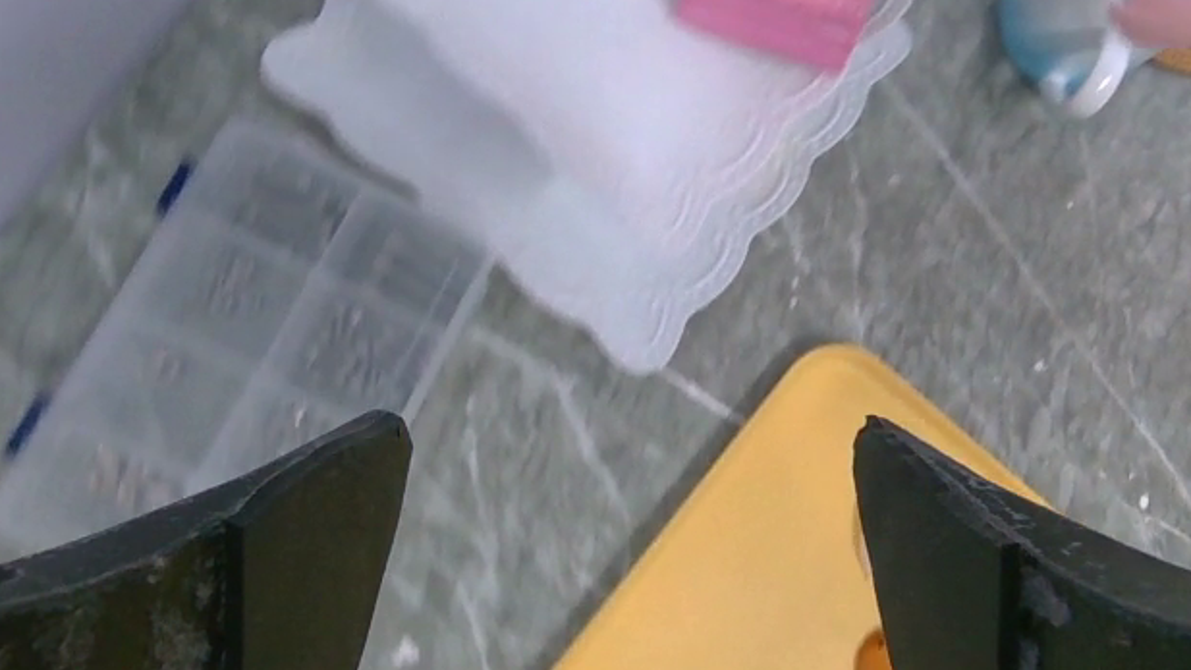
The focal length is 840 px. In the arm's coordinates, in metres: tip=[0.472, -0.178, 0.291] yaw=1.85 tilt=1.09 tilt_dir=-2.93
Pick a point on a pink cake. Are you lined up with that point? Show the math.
Pink cake: pixel (790, 8)
Spot straight below the gripper: (575, 474)
Error right in the picture ≈ 0.067 m
Error up in the picture ≈ 0.162 m
Picture right, in the arm's axes = (cos(yaw), sin(yaw)) = (cos(1.85), sin(1.85)) = (-0.276, 0.961)
Picture up, in the arm's axes = (-sin(yaw), cos(yaw)) = (-0.961, -0.276)
Move = error right × picture right + error up × picture up = 0.067 × (-0.276, 0.961) + 0.162 × (-0.961, -0.276) = (-0.174, 0.020) m
Target = tip + move = (0.472, -0.178) + (-0.174, 0.020) = (0.298, -0.158) m
Length of the move = √((-0.174)² + 0.020²) = 0.175 m
Lined up (within 0.02 m)? 0.175 ≥ 0.02, so no
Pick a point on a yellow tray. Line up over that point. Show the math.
Yellow tray: pixel (705, 669)
Spot straight below the gripper: (575, 474)
Error right in the picture ≈ 0.067 m
Error up in the picture ≈ -0.093 m
Picture right, in the arm's axes = (cos(yaw), sin(yaw)) = (cos(1.85), sin(1.85)) = (-0.276, 0.961)
Picture up, in the arm's axes = (-sin(yaw), cos(yaw)) = (-0.961, -0.276)
Move = error right × picture right + error up × picture up = 0.067 × (-0.276, 0.961) + (-0.093) × (-0.961, -0.276) = (0.071, 0.090) m
Target = tip + move = (0.472, -0.178) + (0.071, 0.090) = (0.543, -0.088) m
Length of the move = √(0.071² + 0.090²) = 0.115 m
Lined up before the move (within 0.02 m)? 0.115 ≥ 0.02, so no
